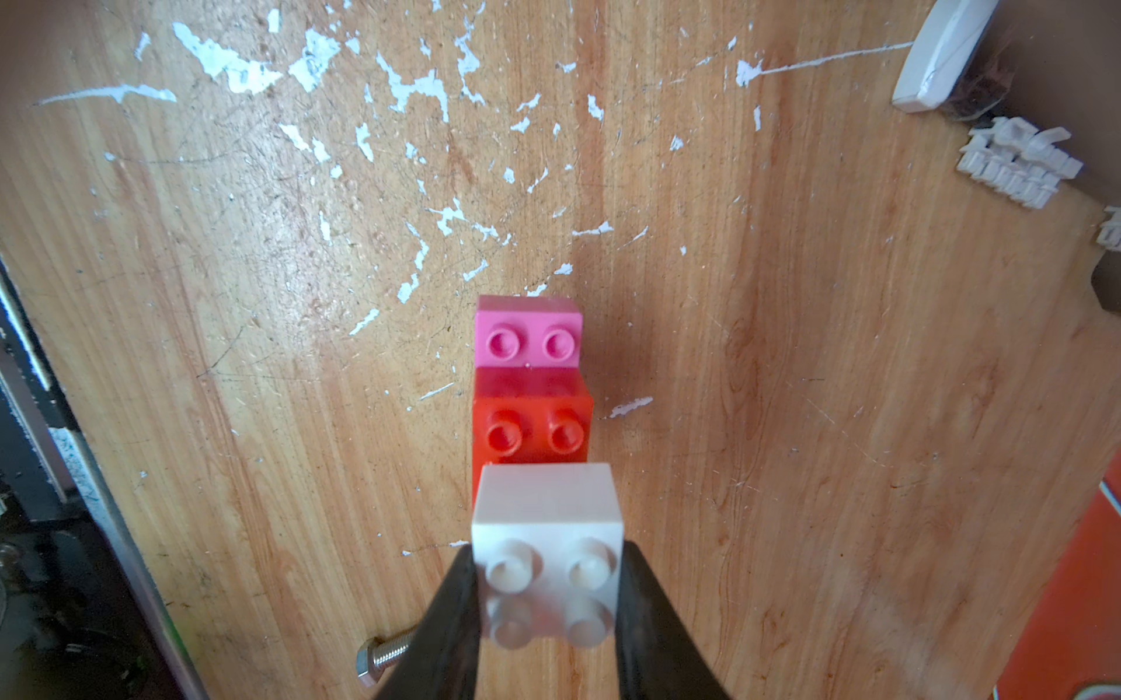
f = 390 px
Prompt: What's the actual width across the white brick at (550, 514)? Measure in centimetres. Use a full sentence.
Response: Width-wise, the white brick at (550, 514) comes in at 3.2 centimetres.

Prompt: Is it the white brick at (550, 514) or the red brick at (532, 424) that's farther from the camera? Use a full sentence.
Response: Checking the white brick at (550, 514) against the red brick at (532, 424), the farther from the camera turns out to be the red brick.

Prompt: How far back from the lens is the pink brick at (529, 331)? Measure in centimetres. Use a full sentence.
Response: The pink brick at (529, 331) lies at roughly 11.7 centimetres from the camera.

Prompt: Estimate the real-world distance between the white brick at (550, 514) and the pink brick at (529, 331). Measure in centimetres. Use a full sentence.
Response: The distance of the white brick at (550, 514) from the pink brick at (529, 331) is about 5.0 centimetres.

